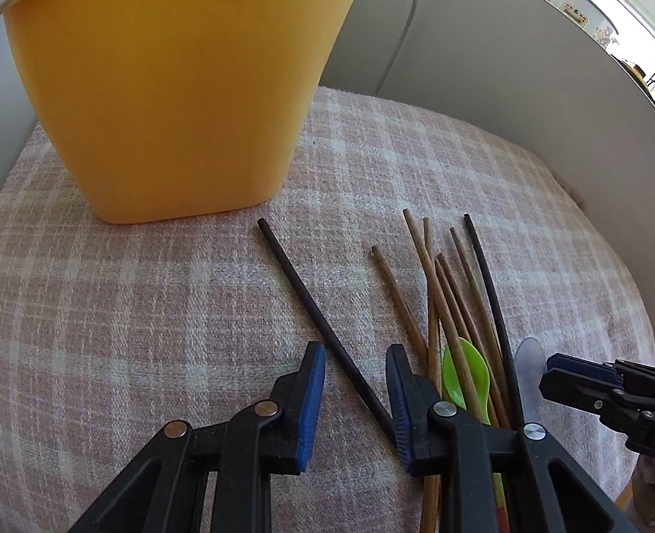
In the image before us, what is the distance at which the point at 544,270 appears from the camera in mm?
189

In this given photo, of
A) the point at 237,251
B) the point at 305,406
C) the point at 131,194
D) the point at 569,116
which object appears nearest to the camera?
the point at 305,406

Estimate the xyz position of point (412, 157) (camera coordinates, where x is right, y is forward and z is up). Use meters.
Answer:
(0.061, 0.202, 0.080)

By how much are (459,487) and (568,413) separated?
0.579 feet

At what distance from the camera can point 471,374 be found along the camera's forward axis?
0.404 feet

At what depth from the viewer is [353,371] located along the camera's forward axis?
0.12 metres

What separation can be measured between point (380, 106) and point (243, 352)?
21.9 cm

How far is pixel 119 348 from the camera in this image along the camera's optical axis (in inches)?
4.05

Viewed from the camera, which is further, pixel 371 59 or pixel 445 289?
pixel 371 59

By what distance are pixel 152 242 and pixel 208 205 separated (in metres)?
0.03

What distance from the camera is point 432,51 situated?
0.31 meters

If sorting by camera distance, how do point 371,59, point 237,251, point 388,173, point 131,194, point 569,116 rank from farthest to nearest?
1. point 371,59
2. point 569,116
3. point 388,173
4. point 237,251
5. point 131,194

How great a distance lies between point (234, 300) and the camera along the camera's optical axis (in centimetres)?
12.6

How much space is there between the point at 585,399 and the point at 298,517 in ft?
0.48

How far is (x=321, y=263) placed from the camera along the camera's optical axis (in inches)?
5.70

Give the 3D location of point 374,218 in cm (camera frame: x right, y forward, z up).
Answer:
(2.6, 16.6, 2.7)

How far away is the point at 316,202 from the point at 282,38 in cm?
9.8

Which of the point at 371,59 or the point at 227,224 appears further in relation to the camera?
the point at 371,59

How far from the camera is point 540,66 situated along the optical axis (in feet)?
0.76

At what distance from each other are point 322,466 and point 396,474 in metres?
0.03

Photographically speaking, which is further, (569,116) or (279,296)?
(569,116)

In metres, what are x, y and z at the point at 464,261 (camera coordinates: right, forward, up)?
(0.082, 0.167, 0.003)

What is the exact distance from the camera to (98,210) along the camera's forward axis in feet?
0.36
